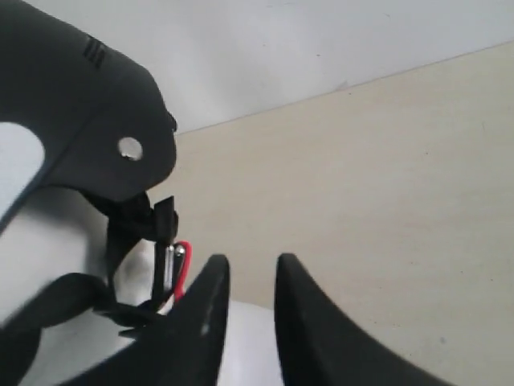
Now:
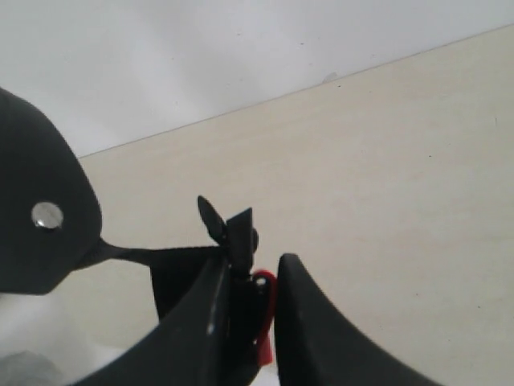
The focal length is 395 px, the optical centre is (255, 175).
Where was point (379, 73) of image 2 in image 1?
[385, 83]
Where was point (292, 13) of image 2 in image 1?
[311, 28]
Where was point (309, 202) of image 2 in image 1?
[321, 189]
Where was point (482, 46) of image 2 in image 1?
[474, 61]
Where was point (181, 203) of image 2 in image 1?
[206, 191]
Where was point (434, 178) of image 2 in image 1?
[428, 169]
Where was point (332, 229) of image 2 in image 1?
[340, 211]
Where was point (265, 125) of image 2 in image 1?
[283, 126]
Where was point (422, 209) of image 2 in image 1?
[416, 194]
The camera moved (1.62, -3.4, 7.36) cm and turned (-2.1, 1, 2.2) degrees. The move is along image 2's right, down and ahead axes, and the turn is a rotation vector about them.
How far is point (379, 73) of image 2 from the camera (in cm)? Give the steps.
In image 1: (385, 83)
Lens distortion: small
Corrected for the turn = (385, 83) rotated by (2.1, -1, -2.2) degrees = (375, 63)
Disparity in y = 63 − 73 = -10 px
Pixels from centre = 63 − 175 = -112 px
Depth = (focal length × move down − pixels from centre × move ahead) / disparity = (395 × (-3.4) − (-112) × 7.36) / (-10) = (-1343 − (-824.32)) / (-10) = -518.68 / (-10) = 51.9 cm
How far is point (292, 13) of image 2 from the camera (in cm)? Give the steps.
In image 1: (311, 28)
Lens distortion: small
Corrected for the turn = (311, 28) rotated by (2.1, -1, -2.2) degrees = (299, 10)
Disparity in x = 299 − 292 = 7 px, too small to triangulate
Depth by eye ≈ 47.6 cm
